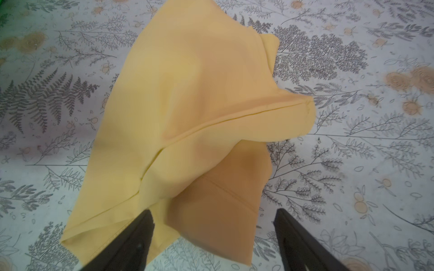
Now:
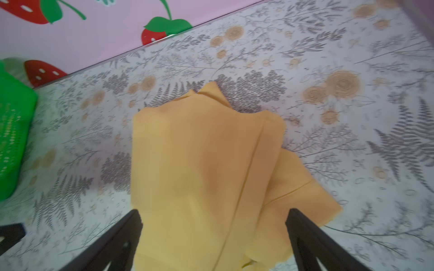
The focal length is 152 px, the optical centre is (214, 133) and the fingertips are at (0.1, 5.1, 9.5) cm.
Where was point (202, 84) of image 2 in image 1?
[268, 27]
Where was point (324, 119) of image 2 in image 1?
[405, 108]
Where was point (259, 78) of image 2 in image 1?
[338, 44]
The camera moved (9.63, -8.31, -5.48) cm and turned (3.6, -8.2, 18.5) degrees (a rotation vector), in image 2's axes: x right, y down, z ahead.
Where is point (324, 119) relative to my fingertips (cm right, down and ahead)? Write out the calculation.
Same point in image 1: (405, 108)
Lens distortion: small
Corrected for the turn = (405, 108) rotated by (-3.6, 8.2, -18.5) degrees = (446, 39)
Shift in x = 446 − 324 = 122 px
Pixels from centre = 446 − 214 = 232 px
Depth = (focal length × move right − pixels from centre × move ahead) ÷ shift = (152 × 9.63 − 232 × (-5.48)) ÷ 122 = (1463.76 − (-1271.36)) ÷ 122 = 2735.12 ÷ 122 = 22.4 cm
Right of the camera ≈ 16.2 cm
Down from the camera ≈ -1.8 cm
From the fingertips = (right, down, depth) − fingertips = (16.2, -1.8, 22.4) − (0.1, 5.1, 9.5) = (16.1, -6.9, 12.9) cm
Between the fingers? no
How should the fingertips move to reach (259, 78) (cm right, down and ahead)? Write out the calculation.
Same point in image 1: (338, 44)
Lens distortion: small
Corrected for the turn = (338, 44) rotated by (-3.6, 8.2, -18.5) degrees = (334, 6)
Shift in x = 334 − 259 = 75 px
Pixels from centre = 334 − 214 = 120 px
Depth = (focal length × move right − pixels from centre × move ahead) ÷ shift = (152 × 9.63 − 120 × (-5.48)) ÷ 75 = (1463.76 − (-657.6)) ÷ 75 = 2121.36 ÷ 75 = 28.3 cm
Right of the camera ≈ 8.4 cm
Down from the camera ≈ -9.5 cm
From the fingertips = (right, down, depth) − fingertips = (8.4, -9.5, 28.3) − (0.1, 5.1, 9.5) = (8.3, -14.6, 18.8) cm
Between the fingers? no
